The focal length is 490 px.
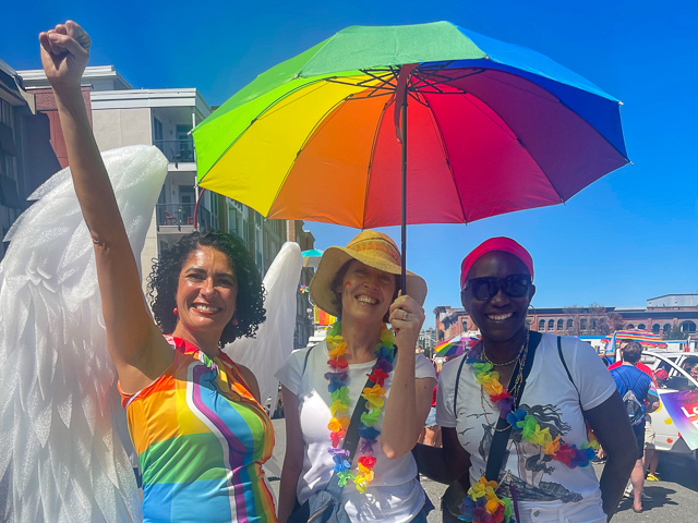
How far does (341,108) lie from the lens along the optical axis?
257cm

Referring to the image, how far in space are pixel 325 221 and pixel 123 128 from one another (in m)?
19.0

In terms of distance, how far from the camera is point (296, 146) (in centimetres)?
258

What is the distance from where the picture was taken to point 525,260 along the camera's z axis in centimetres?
207

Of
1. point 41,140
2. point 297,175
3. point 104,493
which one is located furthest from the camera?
point 41,140

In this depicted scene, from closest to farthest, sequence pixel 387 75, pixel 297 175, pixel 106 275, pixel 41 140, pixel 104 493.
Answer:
pixel 106 275 < pixel 104 493 < pixel 387 75 < pixel 297 175 < pixel 41 140

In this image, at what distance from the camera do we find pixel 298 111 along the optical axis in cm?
246

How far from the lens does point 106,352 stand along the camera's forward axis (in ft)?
5.88

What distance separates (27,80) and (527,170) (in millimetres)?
23042

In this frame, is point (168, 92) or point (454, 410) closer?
point (454, 410)

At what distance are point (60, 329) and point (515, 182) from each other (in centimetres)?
228

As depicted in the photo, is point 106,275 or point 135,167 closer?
point 106,275

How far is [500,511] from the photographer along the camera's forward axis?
1823mm

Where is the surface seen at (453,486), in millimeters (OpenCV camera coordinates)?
(453, 979, 2117)

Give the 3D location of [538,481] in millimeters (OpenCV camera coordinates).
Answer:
(714, 829, 1837)

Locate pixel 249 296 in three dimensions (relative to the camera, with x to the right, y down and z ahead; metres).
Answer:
(-0.47, 0.17, 2.29)

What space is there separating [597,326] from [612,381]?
251 feet

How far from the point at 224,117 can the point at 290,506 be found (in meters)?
1.65

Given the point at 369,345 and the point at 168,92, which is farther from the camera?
the point at 168,92

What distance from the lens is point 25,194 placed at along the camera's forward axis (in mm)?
17531

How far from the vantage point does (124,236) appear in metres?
1.49

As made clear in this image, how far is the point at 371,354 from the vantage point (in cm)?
212

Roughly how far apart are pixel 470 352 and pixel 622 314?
8548 centimetres
